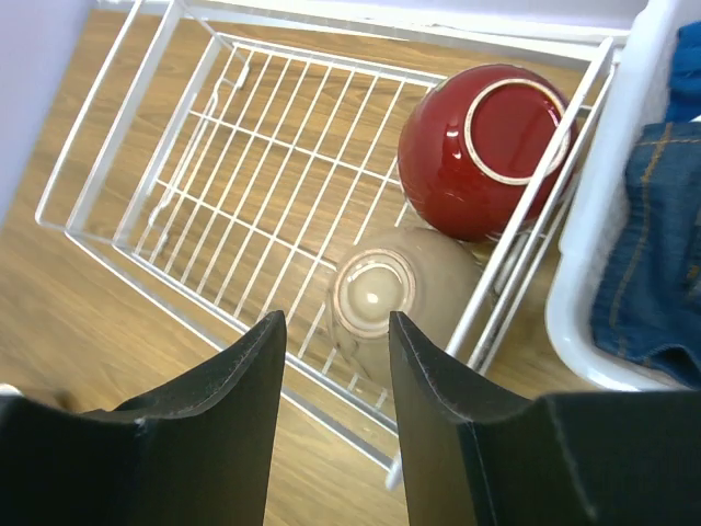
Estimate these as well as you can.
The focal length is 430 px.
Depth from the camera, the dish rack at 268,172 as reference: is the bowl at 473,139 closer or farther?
Closer

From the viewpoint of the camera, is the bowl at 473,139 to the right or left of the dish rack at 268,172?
Right

